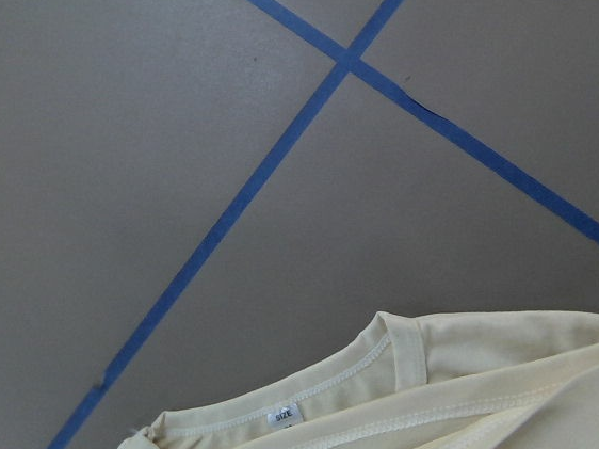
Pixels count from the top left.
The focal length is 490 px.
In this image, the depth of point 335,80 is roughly 12.2 in.
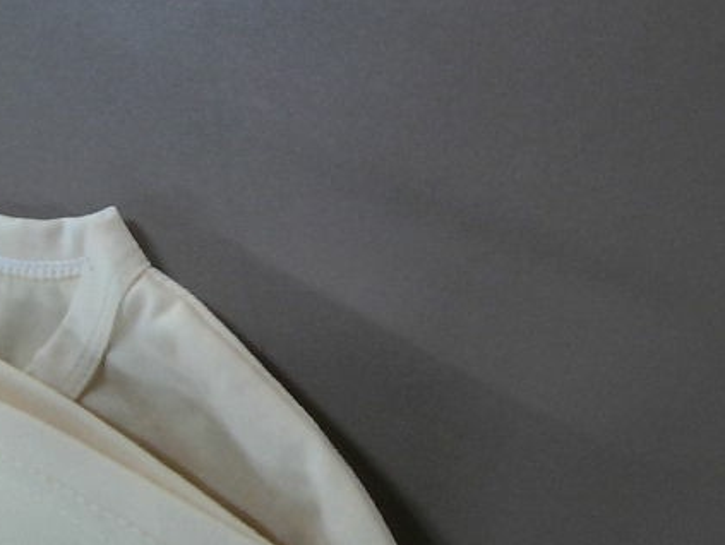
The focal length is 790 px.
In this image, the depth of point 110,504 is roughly 7.5 in.
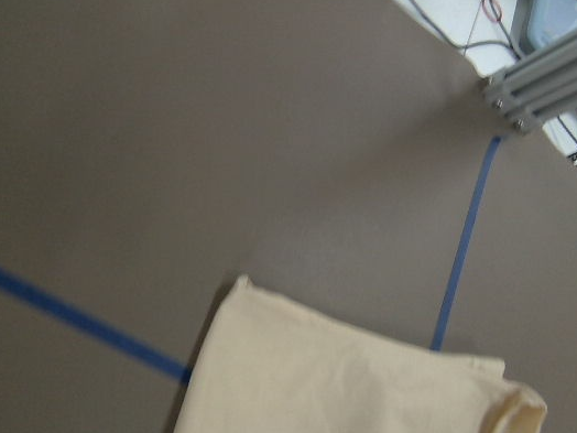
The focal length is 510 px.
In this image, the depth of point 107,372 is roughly 10.9 in.
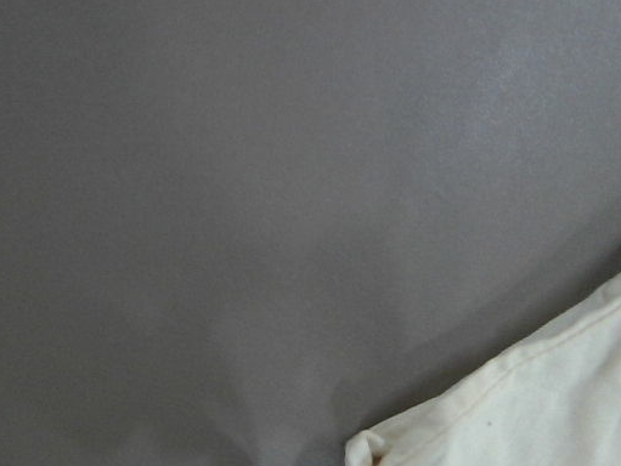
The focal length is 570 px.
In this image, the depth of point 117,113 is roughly 6.0 in.
